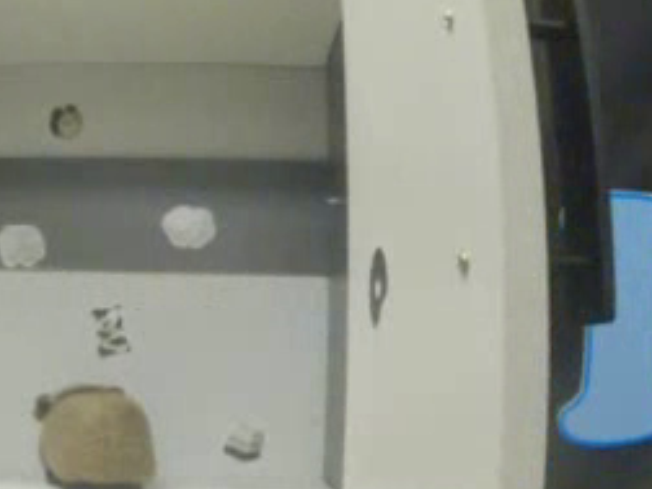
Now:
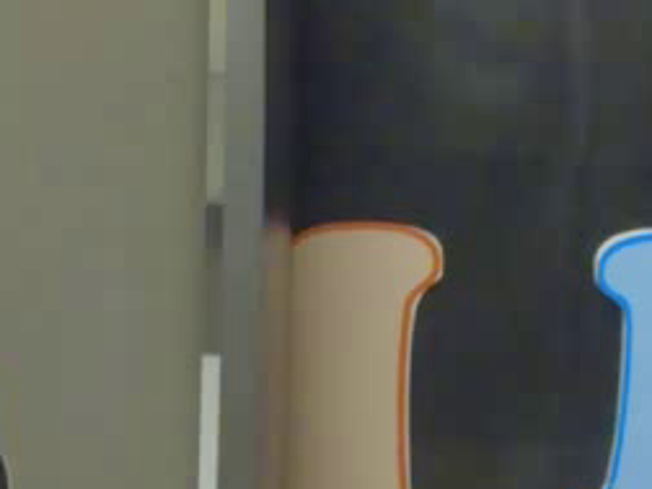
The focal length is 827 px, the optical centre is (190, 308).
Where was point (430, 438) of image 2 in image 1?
hidden
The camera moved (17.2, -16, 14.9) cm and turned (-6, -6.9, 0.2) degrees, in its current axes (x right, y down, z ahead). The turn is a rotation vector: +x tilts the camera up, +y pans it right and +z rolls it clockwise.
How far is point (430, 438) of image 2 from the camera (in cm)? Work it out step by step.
In image 1: hidden, so can't triangulate
Depth ~ 66.8 cm
